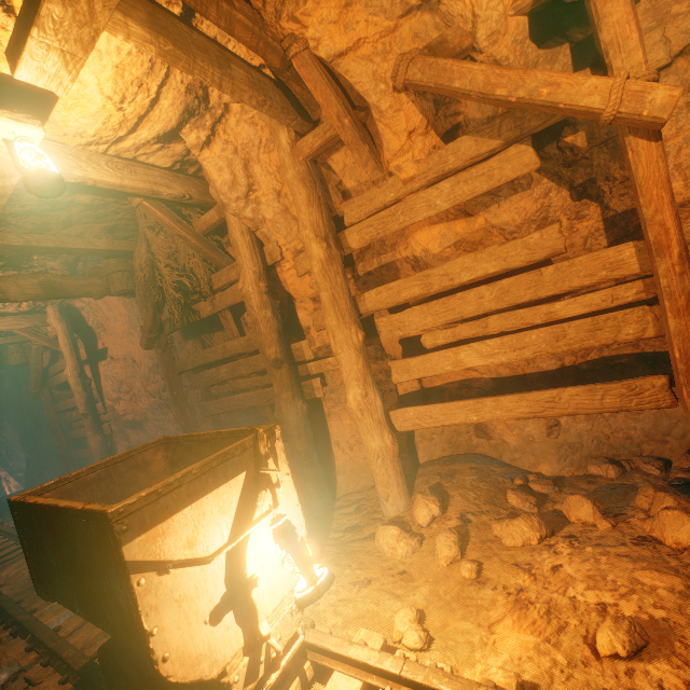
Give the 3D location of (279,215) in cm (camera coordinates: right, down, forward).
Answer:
(-79, -157, 416)

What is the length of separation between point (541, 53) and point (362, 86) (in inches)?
55.5

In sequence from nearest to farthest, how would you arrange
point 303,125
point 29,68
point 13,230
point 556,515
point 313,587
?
point 313,587 < point 29,68 < point 556,515 < point 303,125 < point 13,230

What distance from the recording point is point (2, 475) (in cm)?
1477

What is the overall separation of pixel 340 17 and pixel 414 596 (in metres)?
4.37

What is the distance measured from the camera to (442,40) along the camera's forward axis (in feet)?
8.86

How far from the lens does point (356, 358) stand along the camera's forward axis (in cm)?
366

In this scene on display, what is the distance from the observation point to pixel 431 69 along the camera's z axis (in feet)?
8.66

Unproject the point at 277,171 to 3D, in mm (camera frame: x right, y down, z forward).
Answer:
(-784, -2014, 4016)

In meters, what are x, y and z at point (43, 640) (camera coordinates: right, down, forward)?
(-2.50, 2.45, 2.86)

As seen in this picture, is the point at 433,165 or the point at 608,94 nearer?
the point at 608,94

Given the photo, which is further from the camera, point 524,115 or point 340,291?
point 340,291

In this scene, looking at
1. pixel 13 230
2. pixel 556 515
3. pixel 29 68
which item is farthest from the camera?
pixel 13 230

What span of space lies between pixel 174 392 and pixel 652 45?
6.63m

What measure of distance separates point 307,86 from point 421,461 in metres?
4.14

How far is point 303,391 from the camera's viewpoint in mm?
4453

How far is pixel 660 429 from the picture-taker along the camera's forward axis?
10.6 feet

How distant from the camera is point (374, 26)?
2.68 m

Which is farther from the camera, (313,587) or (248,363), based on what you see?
(248,363)

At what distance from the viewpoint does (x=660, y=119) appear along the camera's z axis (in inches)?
80.2

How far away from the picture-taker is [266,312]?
13.9ft

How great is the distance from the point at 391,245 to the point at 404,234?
23 centimetres

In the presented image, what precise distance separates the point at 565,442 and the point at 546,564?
5.07 ft
